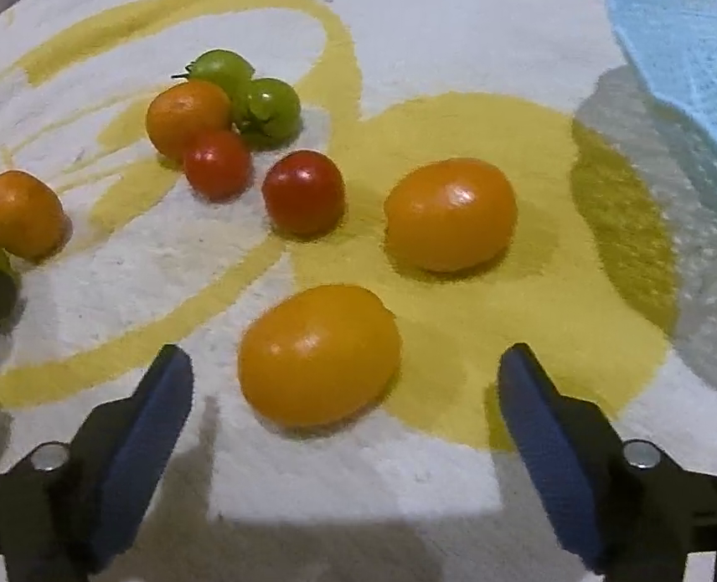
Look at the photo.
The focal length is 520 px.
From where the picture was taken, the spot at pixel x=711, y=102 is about 17.7 cm away.
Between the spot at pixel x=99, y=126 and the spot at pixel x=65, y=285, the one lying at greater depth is the spot at pixel x=99, y=126.
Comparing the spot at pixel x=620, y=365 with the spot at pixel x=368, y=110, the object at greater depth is the spot at pixel x=368, y=110.
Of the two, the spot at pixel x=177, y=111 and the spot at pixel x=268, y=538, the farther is the spot at pixel x=177, y=111.
